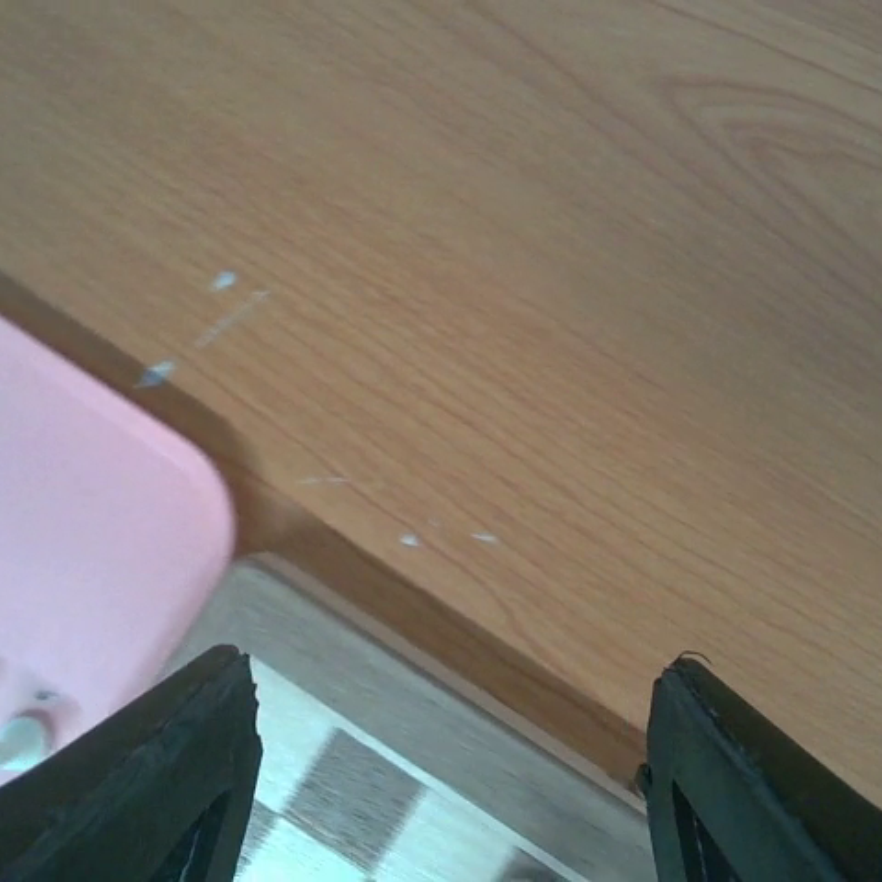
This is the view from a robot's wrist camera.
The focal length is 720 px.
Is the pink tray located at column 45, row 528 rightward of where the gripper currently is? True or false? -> False
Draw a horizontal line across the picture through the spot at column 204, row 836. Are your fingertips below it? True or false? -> False
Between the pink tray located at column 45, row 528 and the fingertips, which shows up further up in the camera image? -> The pink tray located at column 45, row 528
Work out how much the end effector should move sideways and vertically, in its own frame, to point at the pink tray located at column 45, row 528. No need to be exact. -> Left by 14 centimeters and down by 5 centimeters
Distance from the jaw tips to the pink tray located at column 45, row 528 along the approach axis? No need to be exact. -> 12 centimeters
